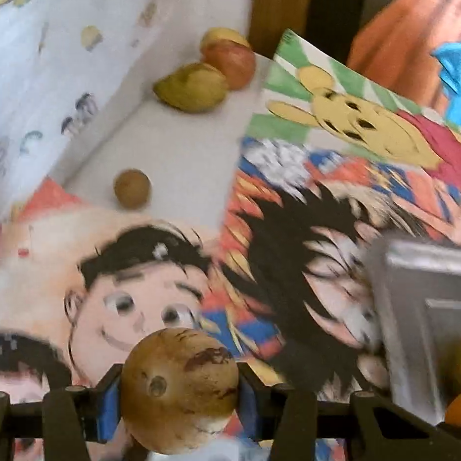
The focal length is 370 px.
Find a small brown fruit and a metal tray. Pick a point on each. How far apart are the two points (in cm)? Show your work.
Small brown fruit: at (130, 186), depth ≈ 24.3 cm
Metal tray: at (433, 289), depth ≈ 22.4 cm
Offset across the image ≈ 23.1 cm
Depth offset = 24.3 − 22.4 = 1.9 cm
Distance = √(offset across the image² + depth offset²) = √(23.1² + 1.9²) = 23.2 cm
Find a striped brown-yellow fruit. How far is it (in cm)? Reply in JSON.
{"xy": [180, 378], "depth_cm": 12.0}
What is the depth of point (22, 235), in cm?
22.0
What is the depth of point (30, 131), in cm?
17.3
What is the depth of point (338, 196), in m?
0.276
